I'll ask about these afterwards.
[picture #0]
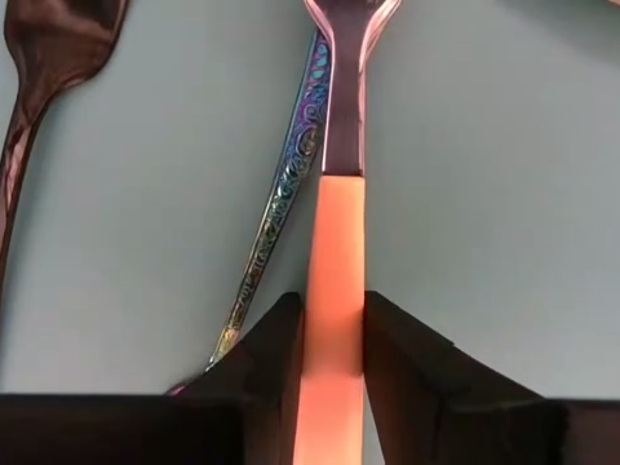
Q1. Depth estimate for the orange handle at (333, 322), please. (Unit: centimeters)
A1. 9.1

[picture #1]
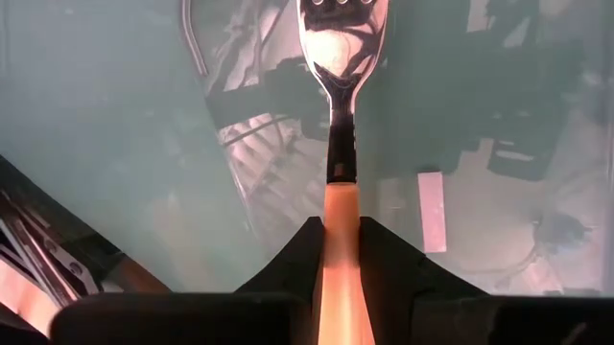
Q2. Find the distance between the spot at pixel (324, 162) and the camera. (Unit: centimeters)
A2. 13.6

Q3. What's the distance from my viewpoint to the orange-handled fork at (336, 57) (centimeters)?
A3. 9.7

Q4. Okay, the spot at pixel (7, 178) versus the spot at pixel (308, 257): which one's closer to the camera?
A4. spot at pixel (308, 257)

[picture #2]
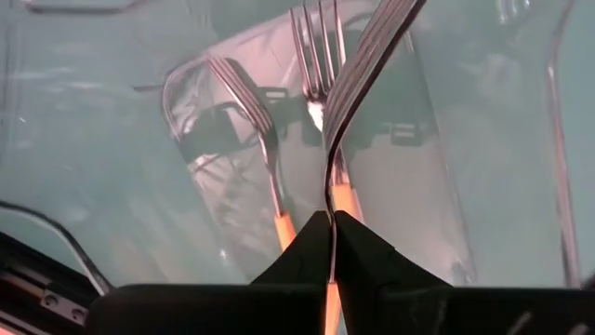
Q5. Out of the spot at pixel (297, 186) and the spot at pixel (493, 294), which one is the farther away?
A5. spot at pixel (297, 186)

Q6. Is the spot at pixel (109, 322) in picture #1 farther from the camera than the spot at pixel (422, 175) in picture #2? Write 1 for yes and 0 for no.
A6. 0

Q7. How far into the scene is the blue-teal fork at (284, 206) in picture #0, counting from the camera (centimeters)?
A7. 9.6

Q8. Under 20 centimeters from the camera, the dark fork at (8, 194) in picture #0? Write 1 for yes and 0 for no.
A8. 1

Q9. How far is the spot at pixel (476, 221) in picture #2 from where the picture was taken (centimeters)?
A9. 18.3

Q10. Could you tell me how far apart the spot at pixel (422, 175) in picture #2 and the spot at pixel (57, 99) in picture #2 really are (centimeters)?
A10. 22.4

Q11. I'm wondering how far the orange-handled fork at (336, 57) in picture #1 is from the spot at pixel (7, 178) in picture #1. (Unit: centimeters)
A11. 23.3

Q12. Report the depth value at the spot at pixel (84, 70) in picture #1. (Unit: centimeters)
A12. 15.9

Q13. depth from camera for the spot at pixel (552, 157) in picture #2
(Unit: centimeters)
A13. 16.5

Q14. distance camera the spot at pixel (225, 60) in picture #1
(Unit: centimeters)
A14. 13.0

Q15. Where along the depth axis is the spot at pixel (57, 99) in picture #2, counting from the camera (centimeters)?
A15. 18.2

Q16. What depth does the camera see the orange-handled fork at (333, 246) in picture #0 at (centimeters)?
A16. 9.1

